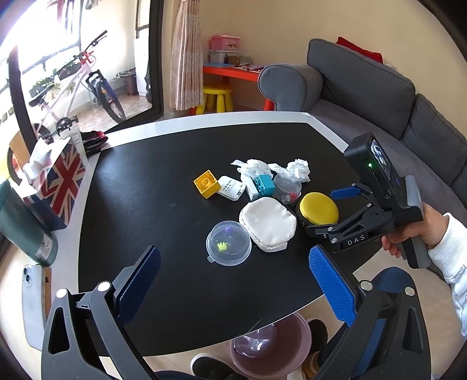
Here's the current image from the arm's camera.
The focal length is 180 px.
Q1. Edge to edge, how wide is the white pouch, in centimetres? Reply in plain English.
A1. Around 8.0 centimeters, I'd say.

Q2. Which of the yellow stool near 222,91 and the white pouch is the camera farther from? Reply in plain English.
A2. The yellow stool, I'd say.

